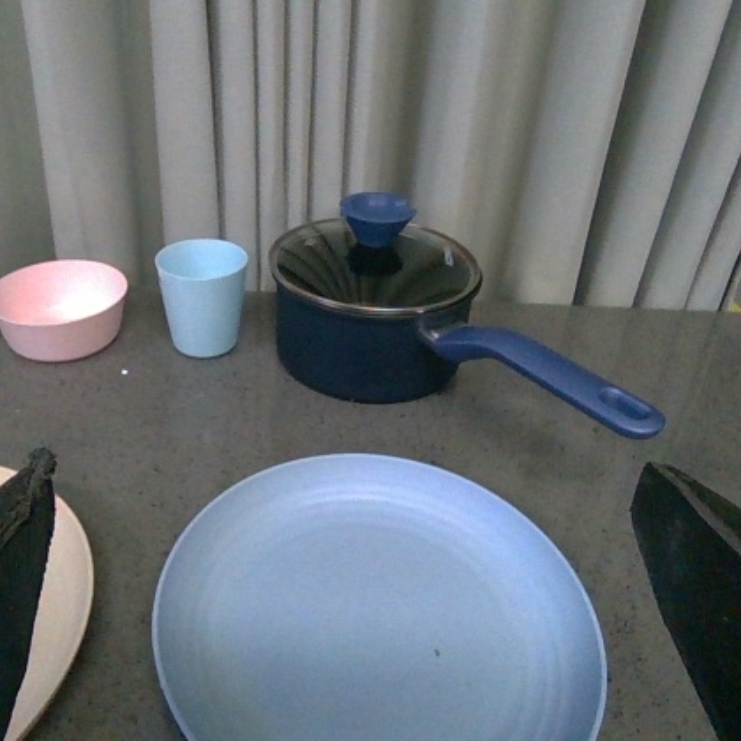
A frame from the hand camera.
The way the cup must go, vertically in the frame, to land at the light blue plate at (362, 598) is down.
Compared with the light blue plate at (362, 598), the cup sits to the left in the photo.
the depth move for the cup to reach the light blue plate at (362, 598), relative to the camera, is closer
